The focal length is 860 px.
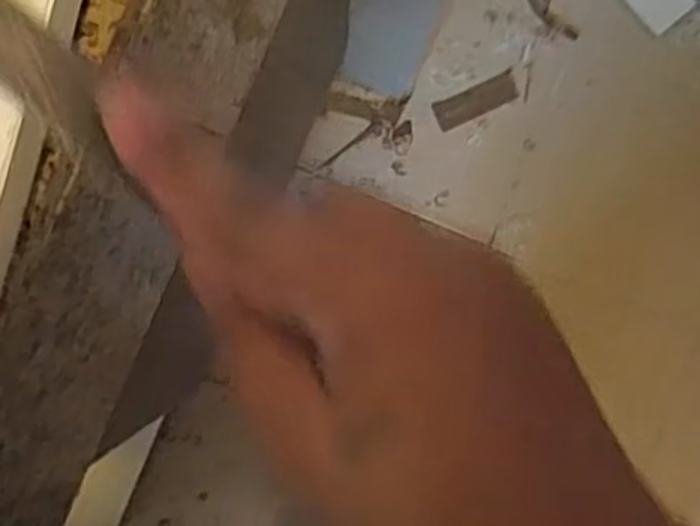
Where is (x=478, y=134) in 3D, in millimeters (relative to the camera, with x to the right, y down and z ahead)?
(176, -176, 1173)

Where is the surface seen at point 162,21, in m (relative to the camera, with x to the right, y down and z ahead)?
(-0.064, -0.082, 0.291)

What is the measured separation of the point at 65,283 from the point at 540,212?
3.196 feet

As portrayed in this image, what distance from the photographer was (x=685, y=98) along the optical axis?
117.4 centimetres

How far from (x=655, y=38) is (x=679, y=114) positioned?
10.9 centimetres

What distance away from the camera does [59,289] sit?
299 mm

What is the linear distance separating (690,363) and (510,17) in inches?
21.11

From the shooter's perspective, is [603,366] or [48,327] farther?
[603,366]

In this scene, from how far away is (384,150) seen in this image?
116.1 cm

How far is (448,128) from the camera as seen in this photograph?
3.827 ft

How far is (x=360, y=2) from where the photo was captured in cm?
111.9

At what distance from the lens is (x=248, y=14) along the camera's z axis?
1.360ft

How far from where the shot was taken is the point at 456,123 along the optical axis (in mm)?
1168

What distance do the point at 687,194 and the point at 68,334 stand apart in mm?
1038

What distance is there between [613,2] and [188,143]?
3.529 ft

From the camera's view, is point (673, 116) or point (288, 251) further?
point (673, 116)

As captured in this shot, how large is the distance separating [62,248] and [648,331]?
1061 mm

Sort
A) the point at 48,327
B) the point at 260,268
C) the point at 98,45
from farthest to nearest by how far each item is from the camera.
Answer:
the point at 48,327, the point at 98,45, the point at 260,268

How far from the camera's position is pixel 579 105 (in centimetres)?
117.8

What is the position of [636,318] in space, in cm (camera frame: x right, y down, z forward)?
(40.3, 7.8, 120.9)

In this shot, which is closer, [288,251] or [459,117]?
[288,251]

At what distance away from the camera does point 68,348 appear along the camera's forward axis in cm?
34.5

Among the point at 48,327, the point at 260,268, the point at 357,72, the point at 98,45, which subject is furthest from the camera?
the point at 357,72
